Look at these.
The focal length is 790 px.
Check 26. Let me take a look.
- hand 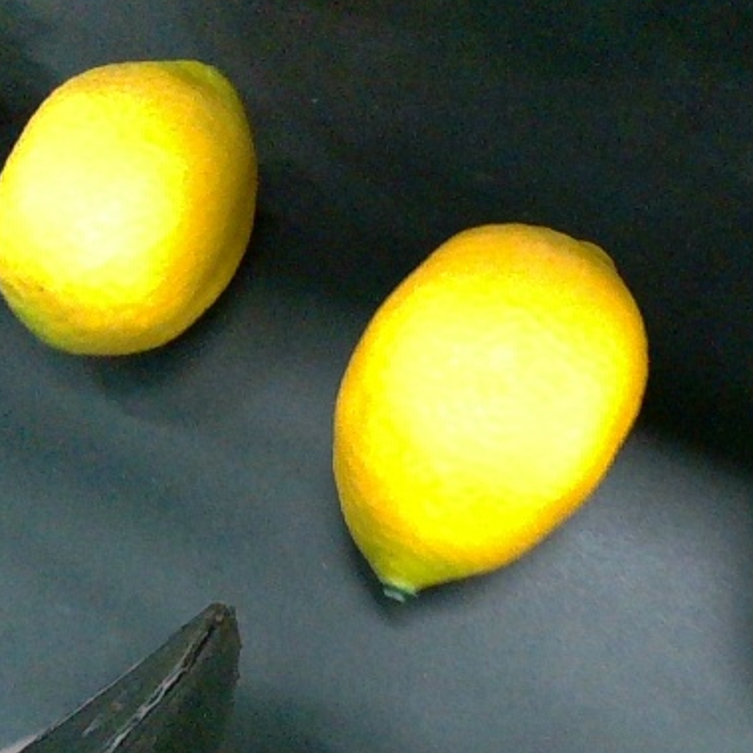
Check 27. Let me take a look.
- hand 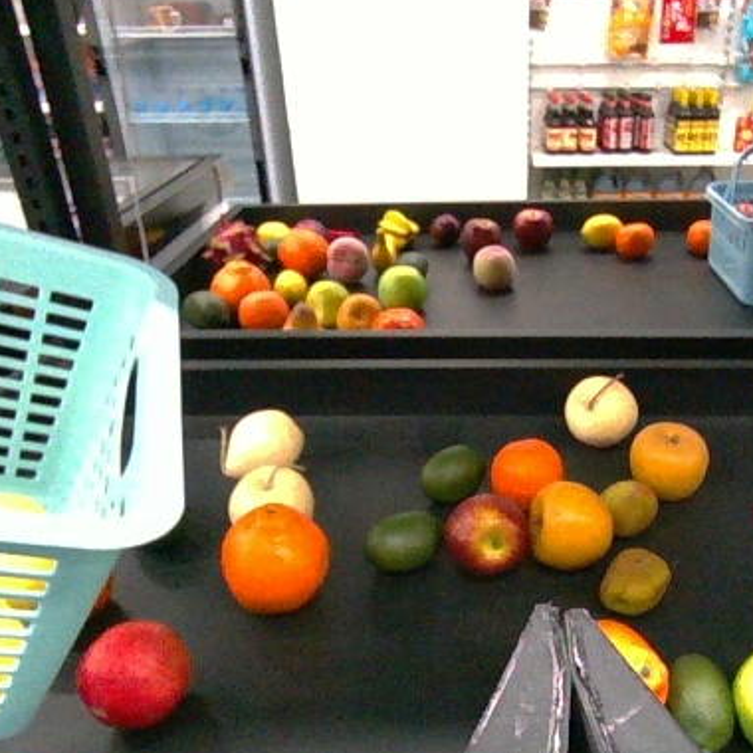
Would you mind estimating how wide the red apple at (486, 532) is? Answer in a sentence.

I'd estimate 8.0cm.

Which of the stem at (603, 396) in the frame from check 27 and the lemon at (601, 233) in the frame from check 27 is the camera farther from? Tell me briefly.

The lemon, by depth.

